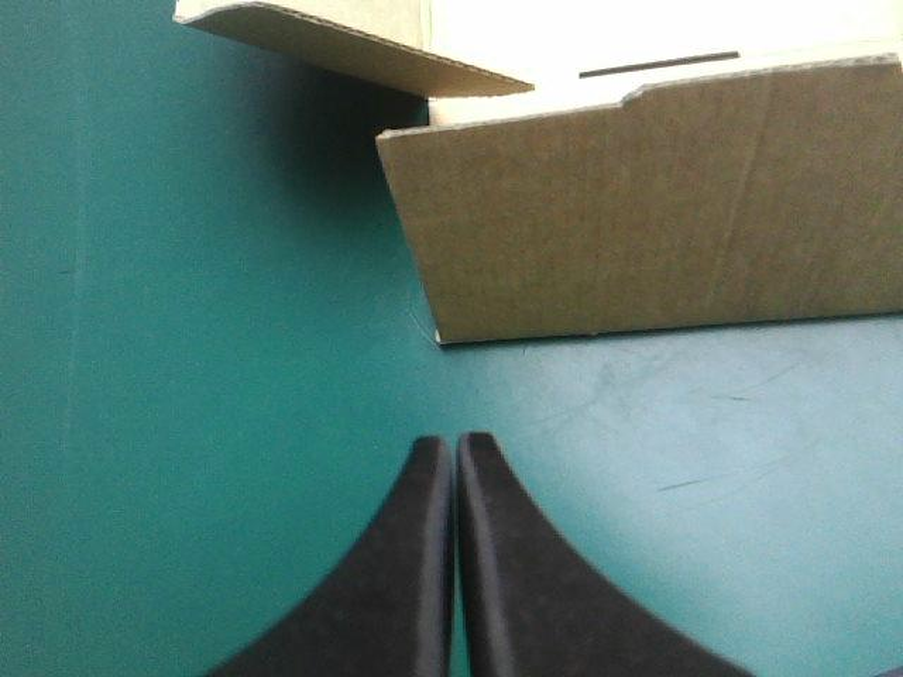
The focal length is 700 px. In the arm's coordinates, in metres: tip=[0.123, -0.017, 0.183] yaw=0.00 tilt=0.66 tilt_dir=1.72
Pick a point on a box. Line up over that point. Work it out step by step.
Box: pixel (646, 165)
Where the gripper would land: (494, 496)
Offset right in the picture ≈ 0.045 m
Offset up in the picture ≈ 0.075 m
Picture right, in the arm's axes = (cos(yaw), sin(yaw)) = (cos(0.00), sin(0.00)) = (1.000, 0.000)
Picture up, in the arm's axes = (-sin(yaw), cos(yaw)) = (0.000, 1.000)
Move = offset right × picture right + offset up × picture up = 0.045 × (1.000, 0.000) + 0.075 × (0.000, 1.000) = (0.045, 0.075) m
New position = tip + move = (0.123, -0.017) + (0.045, 0.075) = (0.168, 0.058) m
Length of the move = √(0.045² + 0.075²) = 0.087 m
Already lined up (within 0.02 m)? 0.087 ≥ 0.02, so no
